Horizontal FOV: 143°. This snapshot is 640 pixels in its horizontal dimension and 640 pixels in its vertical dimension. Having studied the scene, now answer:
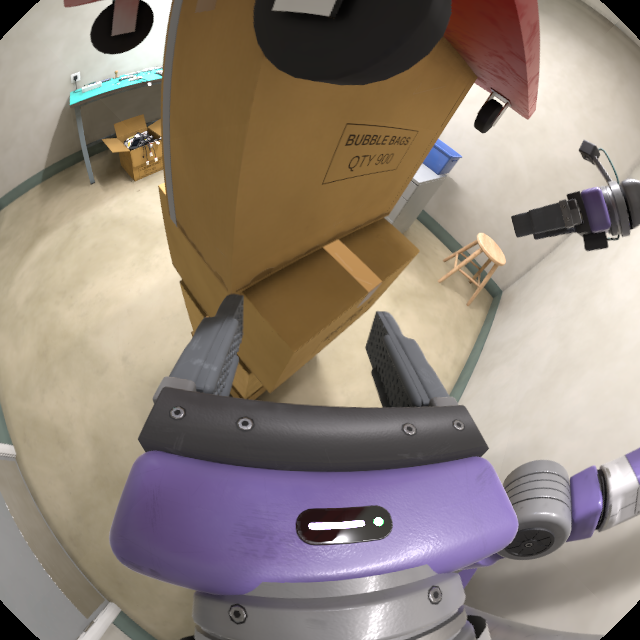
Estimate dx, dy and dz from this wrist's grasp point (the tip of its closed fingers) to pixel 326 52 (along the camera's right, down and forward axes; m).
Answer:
(0.009, -0.097, -0.098)

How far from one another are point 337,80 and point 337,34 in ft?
0.066

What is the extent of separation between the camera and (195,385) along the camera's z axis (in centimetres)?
7.6

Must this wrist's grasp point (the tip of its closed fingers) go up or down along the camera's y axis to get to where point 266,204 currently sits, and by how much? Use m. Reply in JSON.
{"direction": "up", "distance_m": 0.123}

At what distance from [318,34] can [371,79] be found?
2.8cm

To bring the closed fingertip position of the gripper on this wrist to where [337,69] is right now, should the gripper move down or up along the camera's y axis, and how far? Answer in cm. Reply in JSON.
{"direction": "up", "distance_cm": 9.0}

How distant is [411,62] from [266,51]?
6.1cm

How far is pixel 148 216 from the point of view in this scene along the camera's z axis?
1.280 meters

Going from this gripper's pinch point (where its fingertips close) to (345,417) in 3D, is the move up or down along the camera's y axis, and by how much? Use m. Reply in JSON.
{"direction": "down", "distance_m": 0.024}

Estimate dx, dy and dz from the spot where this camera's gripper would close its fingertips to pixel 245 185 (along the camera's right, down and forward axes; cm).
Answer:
(-6.0, -12.2, 4.8)

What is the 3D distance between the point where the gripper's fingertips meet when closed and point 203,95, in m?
0.231

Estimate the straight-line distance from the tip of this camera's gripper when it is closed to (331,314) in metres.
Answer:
0.239

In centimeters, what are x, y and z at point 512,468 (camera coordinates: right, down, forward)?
(57.4, 44.3, 52.0)

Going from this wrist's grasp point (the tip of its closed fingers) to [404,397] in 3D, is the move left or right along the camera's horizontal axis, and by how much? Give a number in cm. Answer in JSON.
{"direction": "right", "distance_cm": 4.3}

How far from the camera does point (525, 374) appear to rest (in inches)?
32.53

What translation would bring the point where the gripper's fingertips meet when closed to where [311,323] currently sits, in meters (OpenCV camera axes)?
(-0.005, 0.003, 0.219)

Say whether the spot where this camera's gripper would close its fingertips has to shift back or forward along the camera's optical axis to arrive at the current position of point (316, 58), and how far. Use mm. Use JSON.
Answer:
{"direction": "back", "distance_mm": 95}

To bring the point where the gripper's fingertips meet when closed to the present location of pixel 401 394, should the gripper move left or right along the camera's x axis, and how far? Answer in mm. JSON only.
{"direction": "right", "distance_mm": 43}

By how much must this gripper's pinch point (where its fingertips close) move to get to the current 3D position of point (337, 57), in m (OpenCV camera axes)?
(0.013, -0.093, -0.098)

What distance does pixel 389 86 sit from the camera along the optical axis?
0.629ft
